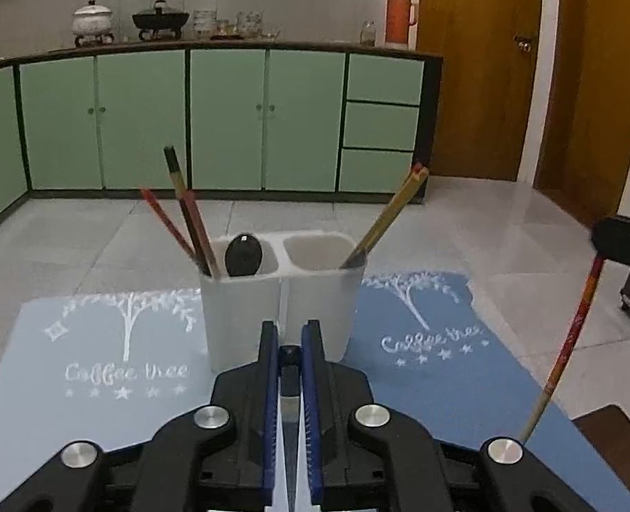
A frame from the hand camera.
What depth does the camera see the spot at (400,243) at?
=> 182 cm.
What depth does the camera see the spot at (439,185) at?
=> 253 cm.
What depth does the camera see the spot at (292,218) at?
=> 197 cm.
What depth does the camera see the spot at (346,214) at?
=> 206 cm.
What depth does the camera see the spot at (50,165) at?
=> 191 cm.
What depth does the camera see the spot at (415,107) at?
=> 196 cm.
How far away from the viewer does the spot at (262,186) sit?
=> 210 cm.
